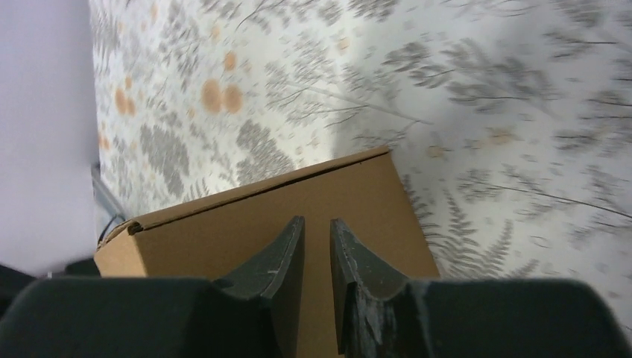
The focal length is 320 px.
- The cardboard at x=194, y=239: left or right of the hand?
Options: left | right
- left
